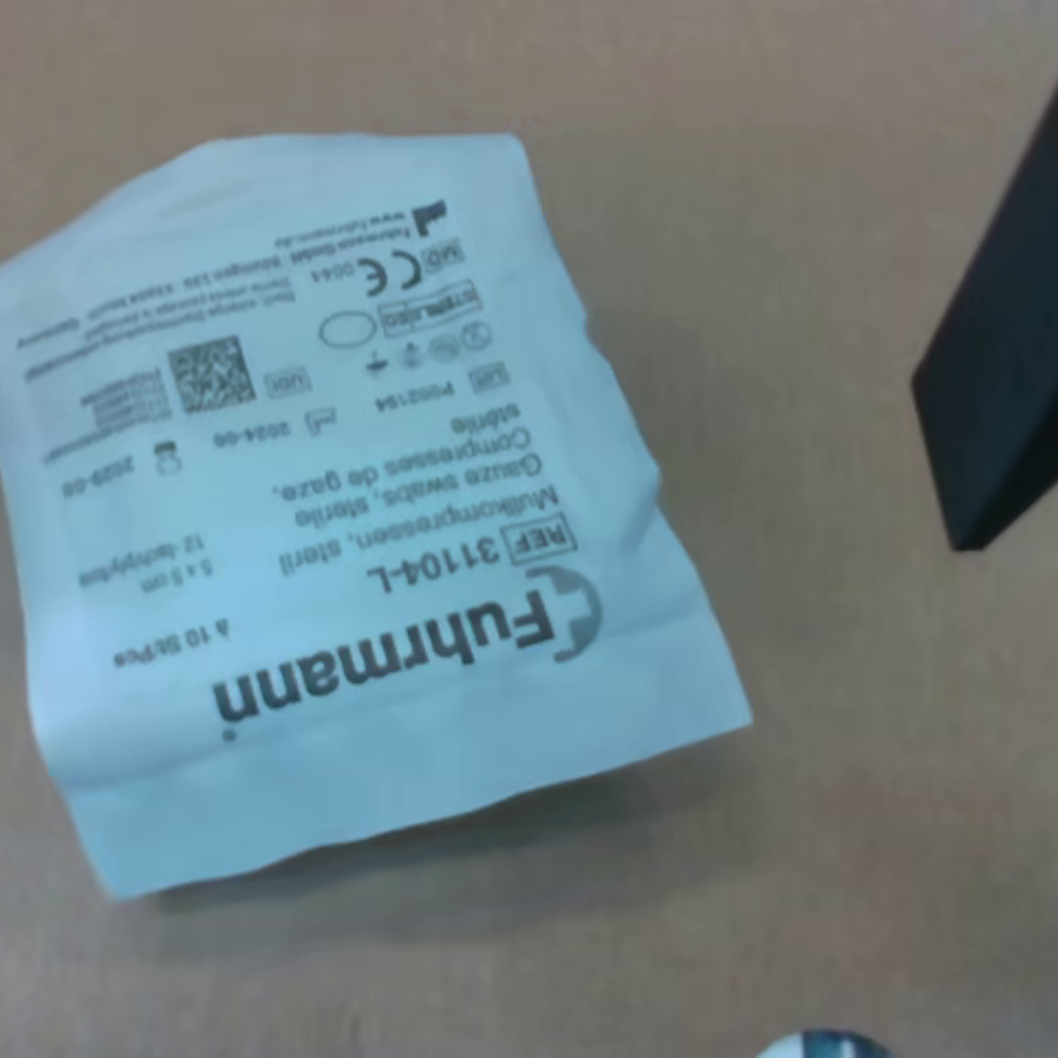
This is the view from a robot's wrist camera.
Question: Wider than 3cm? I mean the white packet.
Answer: yes

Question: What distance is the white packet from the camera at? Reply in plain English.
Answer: The white packet is at a depth of 14.2cm.

